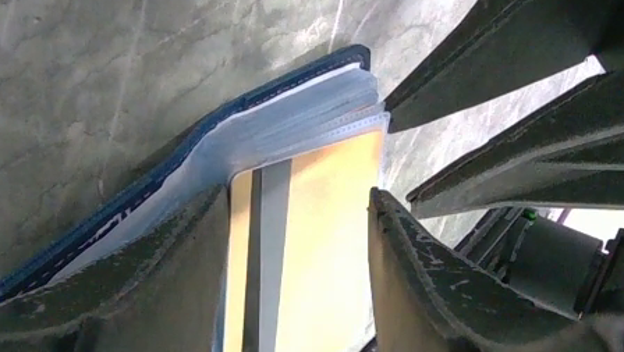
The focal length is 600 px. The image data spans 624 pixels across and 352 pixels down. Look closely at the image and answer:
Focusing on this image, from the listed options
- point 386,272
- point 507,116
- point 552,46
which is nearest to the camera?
point 386,272

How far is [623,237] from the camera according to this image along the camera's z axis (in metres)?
0.425

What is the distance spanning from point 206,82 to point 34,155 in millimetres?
48

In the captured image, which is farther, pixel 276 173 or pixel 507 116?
pixel 507 116

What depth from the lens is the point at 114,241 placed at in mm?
143

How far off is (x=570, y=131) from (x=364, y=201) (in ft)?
0.210

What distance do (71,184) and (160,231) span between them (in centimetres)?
3.4

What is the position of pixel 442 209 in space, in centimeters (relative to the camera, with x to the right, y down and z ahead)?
(3.7, 0.9, 17.3)

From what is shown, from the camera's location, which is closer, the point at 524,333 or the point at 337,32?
the point at 524,333

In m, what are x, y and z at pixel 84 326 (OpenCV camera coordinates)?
(-0.025, 0.016, 0.067)

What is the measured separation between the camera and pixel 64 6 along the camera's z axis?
11.6 cm

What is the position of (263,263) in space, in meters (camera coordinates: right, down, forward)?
(-0.013, 0.023, 0.165)

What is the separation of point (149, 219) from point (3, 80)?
0.048 metres

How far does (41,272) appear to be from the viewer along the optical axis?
13.3cm

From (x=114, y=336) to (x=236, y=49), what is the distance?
10.4 centimetres

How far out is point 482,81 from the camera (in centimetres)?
18.3

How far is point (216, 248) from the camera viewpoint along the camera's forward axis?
0.428ft

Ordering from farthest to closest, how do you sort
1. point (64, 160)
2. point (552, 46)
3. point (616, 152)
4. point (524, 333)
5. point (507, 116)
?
1. point (507, 116)
2. point (552, 46)
3. point (616, 152)
4. point (64, 160)
5. point (524, 333)

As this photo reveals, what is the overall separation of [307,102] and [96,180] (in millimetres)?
61

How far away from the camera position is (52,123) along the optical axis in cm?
12.4

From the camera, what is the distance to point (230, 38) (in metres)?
0.156

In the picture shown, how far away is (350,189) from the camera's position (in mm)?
177

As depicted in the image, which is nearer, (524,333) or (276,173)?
(524,333)
